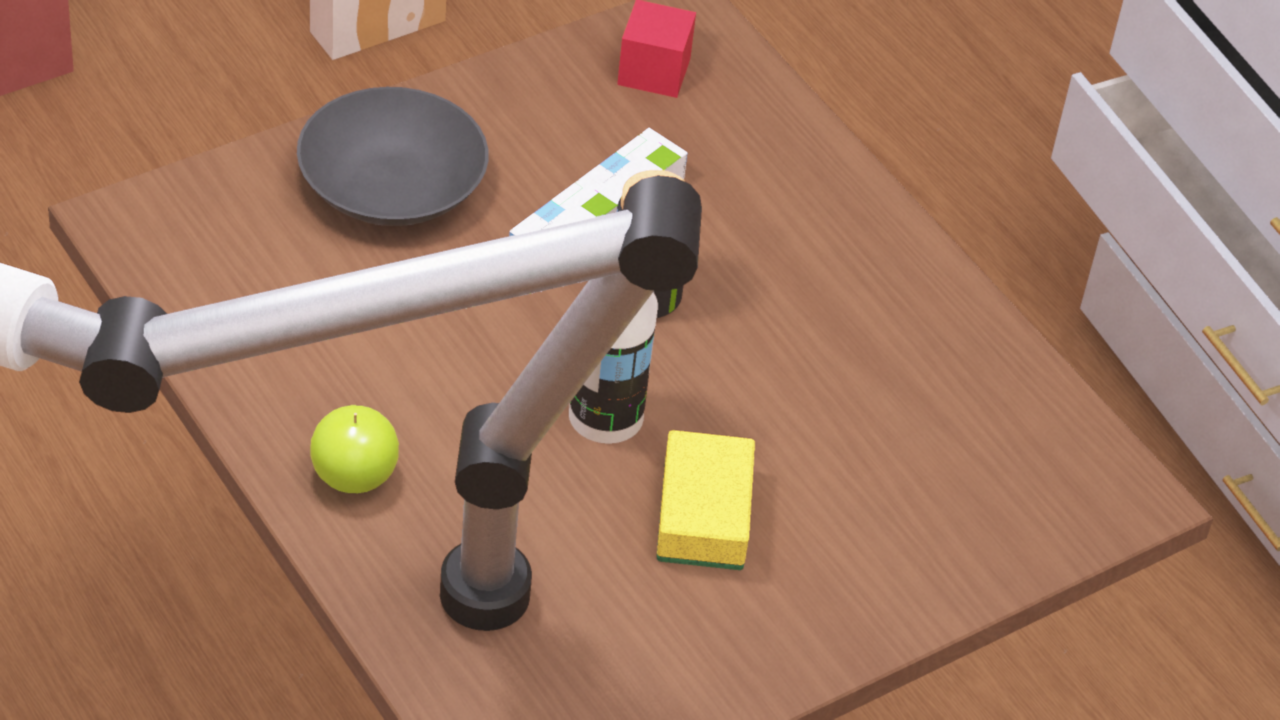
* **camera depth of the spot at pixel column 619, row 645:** 233 cm
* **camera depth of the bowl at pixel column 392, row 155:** 267 cm
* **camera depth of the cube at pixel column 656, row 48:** 272 cm
